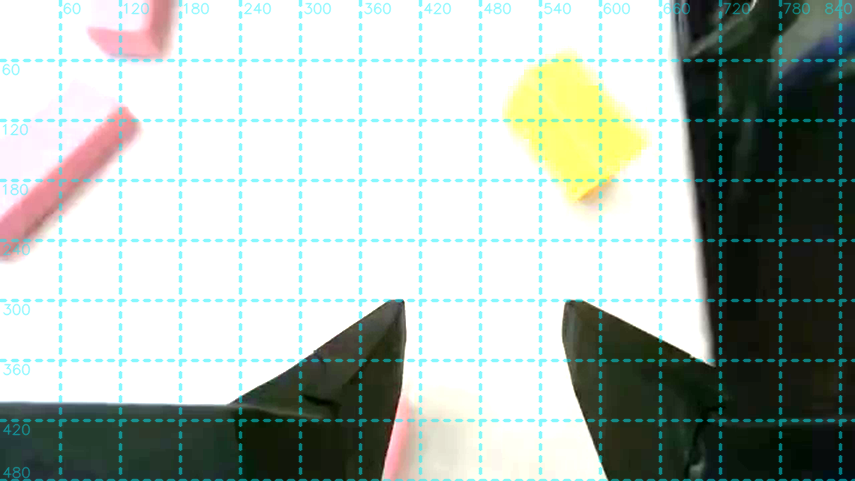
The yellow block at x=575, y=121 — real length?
0.062 m
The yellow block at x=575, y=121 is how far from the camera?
0.189 m
